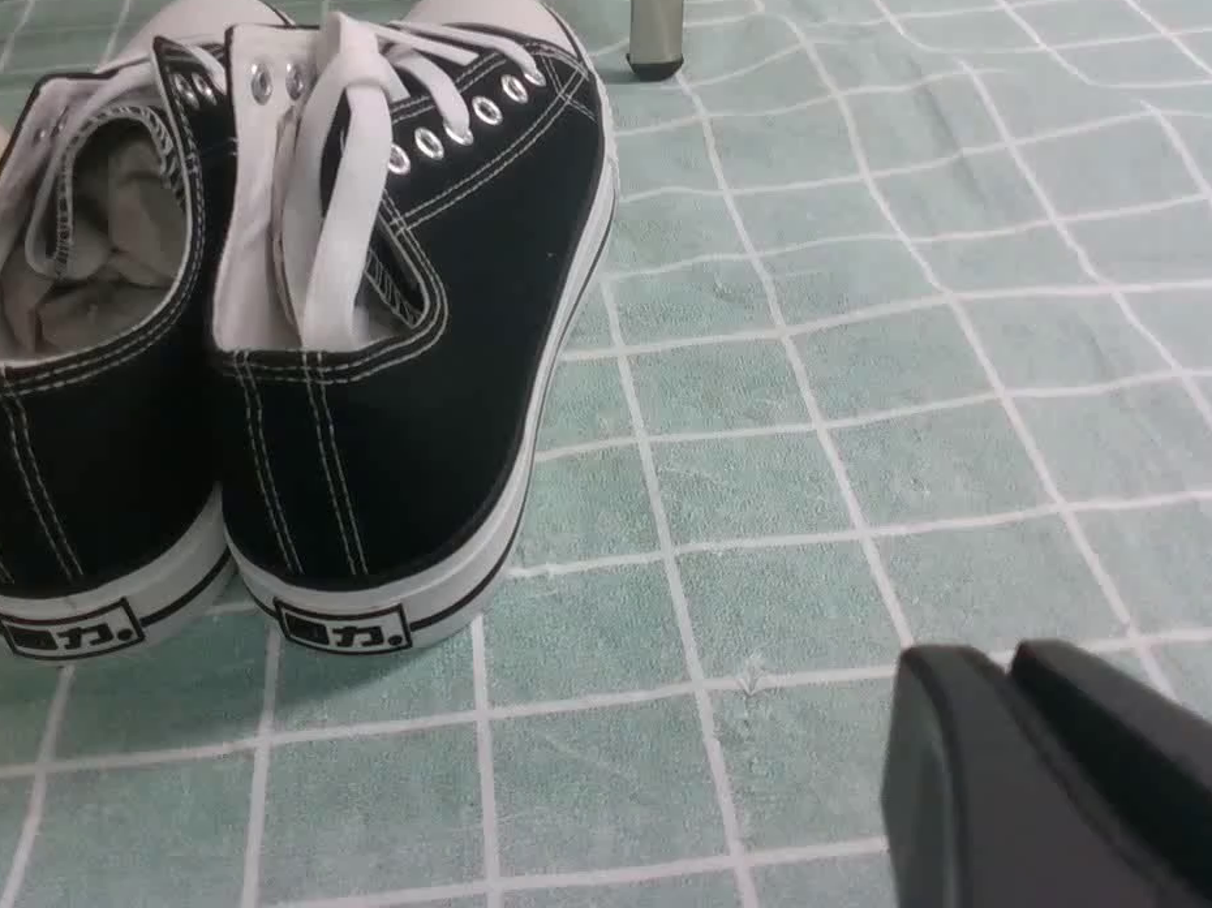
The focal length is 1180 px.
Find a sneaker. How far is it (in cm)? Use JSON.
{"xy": [61, 414], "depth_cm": 23.7}
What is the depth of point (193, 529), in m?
0.274
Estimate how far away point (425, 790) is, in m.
0.249
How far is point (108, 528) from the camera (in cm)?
25.5
